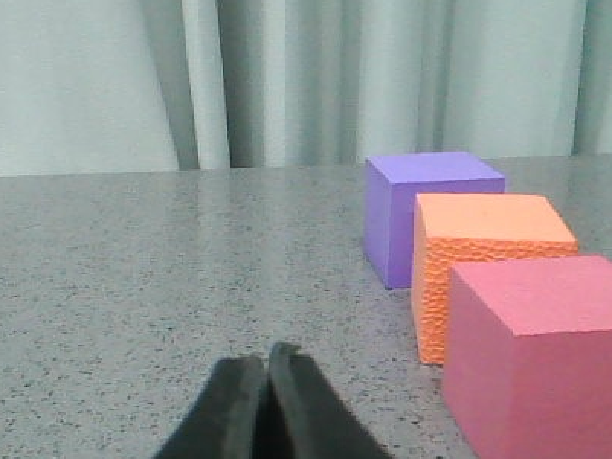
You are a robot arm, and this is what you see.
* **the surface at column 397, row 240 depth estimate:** 0.403m
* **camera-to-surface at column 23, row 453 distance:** 0.271m
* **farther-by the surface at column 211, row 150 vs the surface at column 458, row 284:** 0.377m
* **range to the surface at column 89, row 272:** 0.433m
